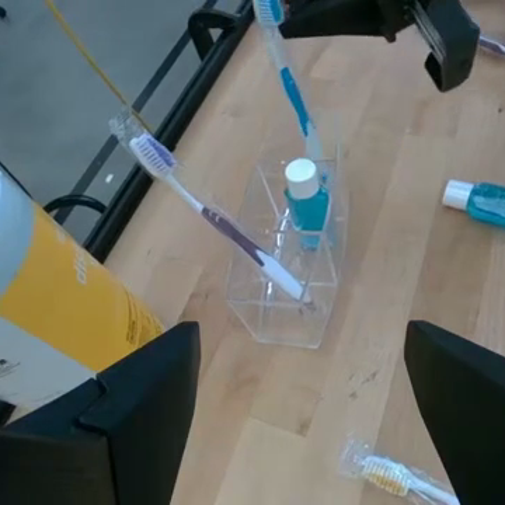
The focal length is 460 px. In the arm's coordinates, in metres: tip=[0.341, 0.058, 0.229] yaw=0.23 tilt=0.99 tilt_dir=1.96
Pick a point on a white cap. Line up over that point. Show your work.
White cap: pixel (302, 176)
Spot straight below the gripper: (360, 491)
Offset right in the picture ≈ -0.012 m
Offset up in the picture ≈ 0.190 m
Picture right, in the arm's axes = (cos(yaw), sin(yaw)) = (cos(0.23), sin(0.23)) = (0.974, 0.228)
Picture up, in the arm's axes = (-sin(yaw), cos(yaw)) = (-0.228, 0.974)
Move = offset right × picture right + offset up × picture up = -0.012 × (0.974, 0.228) + 0.190 × (-0.228, 0.974) = (-0.055, 0.182) m
Goal = tip + move = (0.341, 0.058) + (-0.055, 0.182) = (0.286, 0.240) m
Distance to move = √((-0.055)² + 0.182²) = 0.190 m
Lined up before the move (within 0.02 m)? 0.190 ≥ 0.02, so no
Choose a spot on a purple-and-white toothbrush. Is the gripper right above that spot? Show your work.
Purple-and-white toothbrush: pixel (213, 218)
Spot straight below the gripper: (360, 491)
Offset right in the picture ≈ -0.073 m
Offset up in the picture ≈ 0.156 m
Picture right, in the arm's axes = (cos(yaw), sin(yaw)) = (cos(0.23), sin(0.23)) = (0.974, 0.228)
Picture up, in the arm's axes = (-sin(yaw), cos(yaw)) = (-0.228, 0.974)
Move = offset right × picture right + offset up × picture up = -0.073 × (0.974, 0.228) + 0.156 × (-0.228, 0.974) = (-0.107, 0.135) m
Goal = tip + move = (0.341, 0.058) + (-0.107, 0.135) = (0.234, 0.193) m
Distance to move = √((-0.107)² + 0.135²) = 0.172 m
Lined up (within 0.02 m)? 0.172 ≥ 0.02, so no
